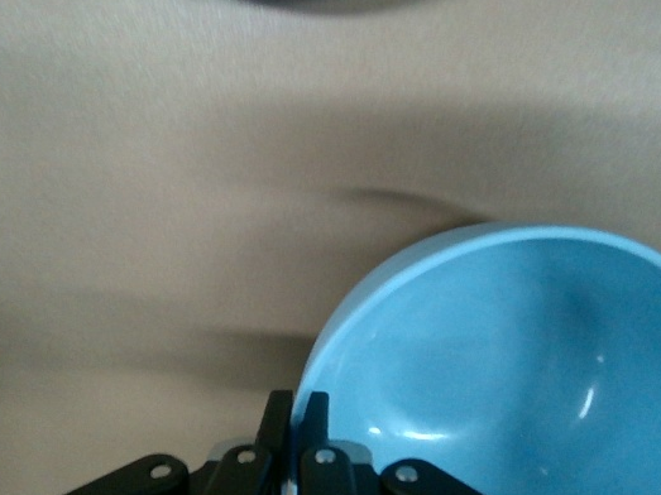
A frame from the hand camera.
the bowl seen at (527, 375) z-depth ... 7.4 inches.
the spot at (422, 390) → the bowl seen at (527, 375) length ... 1.6 inches.
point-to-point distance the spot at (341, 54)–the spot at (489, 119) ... 2.2 inches.
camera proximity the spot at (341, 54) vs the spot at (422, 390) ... The spot at (341, 54).
